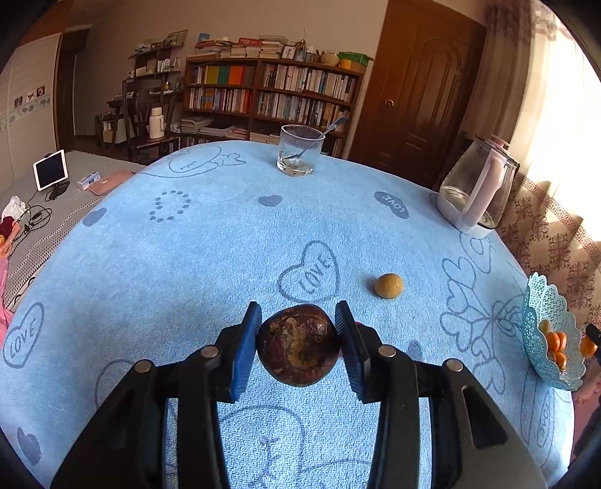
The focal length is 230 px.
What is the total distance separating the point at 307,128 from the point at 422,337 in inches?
14.56

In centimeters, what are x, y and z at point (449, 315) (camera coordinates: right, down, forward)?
(17.0, 7.5, 21.1)

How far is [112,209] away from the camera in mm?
216

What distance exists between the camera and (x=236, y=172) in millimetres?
349

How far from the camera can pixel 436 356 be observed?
0.172 metres

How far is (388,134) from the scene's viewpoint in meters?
1.672

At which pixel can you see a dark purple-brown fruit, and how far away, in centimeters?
[299,346], 10.0 centimeters

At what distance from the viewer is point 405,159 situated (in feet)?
5.734

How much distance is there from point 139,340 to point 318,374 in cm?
13.5

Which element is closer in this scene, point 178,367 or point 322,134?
point 178,367

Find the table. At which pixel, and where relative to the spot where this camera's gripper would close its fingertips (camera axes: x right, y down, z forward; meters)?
(188, 263), offset (-0.102, -0.020, 0.067)

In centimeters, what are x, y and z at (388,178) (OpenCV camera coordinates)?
(19.6, -15.0, 45.8)

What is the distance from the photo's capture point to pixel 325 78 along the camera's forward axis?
141.0 cm

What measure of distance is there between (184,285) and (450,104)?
215.6cm

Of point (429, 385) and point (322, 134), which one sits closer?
point (429, 385)

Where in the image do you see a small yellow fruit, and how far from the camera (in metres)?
[389,286], 0.206 metres

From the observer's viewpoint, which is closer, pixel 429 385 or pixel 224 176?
pixel 429 385

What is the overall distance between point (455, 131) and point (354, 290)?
204.7 centimetres

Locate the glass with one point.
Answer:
(299, 155)

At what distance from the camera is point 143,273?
0.573ft

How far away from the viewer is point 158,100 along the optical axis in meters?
1.451
